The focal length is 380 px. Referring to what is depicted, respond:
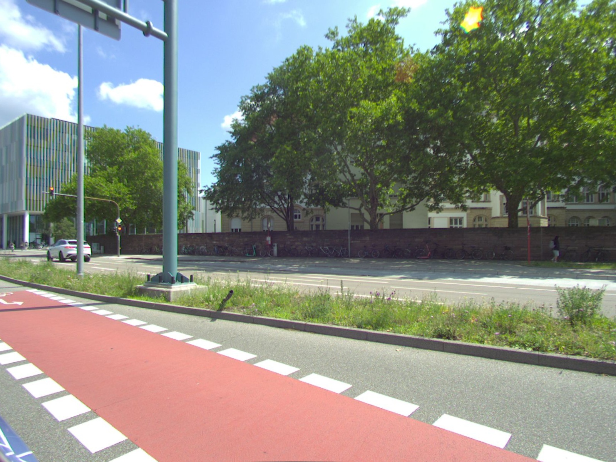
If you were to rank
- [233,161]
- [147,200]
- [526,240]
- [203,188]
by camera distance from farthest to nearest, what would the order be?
[147,200] → [203,188] → [233,161] → [526,240]

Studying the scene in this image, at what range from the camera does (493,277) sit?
1716 cm

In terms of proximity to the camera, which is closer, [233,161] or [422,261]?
[422,261]

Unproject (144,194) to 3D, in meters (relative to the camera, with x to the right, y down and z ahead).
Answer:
(-21.83, -4.75, 50.80)

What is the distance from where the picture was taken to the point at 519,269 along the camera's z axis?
61.5 ft

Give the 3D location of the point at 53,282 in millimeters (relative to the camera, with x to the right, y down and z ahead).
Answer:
(-7395, 1455, 10962)

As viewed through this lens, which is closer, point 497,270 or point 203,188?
point 497,270

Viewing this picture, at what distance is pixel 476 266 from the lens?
68.4 ft

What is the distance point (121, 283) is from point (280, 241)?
78.3 ft

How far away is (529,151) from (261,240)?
21768mm

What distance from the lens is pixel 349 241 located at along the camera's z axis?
3059cm

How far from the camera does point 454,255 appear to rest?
26985 millimetres

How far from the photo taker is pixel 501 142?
78.4 ft

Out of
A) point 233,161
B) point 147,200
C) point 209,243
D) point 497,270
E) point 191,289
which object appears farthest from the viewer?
point 147,200

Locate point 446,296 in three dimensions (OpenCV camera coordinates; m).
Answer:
(3.69, 1.69, 10.37)

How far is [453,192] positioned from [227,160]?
725 inches

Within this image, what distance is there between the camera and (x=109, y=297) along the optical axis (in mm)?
8627

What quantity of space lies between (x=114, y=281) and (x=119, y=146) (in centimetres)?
4172

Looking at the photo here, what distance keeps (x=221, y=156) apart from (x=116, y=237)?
2411 cm

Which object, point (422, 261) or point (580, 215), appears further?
point (580, 215)

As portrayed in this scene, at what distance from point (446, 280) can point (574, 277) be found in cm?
505

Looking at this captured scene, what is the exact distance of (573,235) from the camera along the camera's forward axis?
25029 mm

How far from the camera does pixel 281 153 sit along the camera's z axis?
2627 centimetres
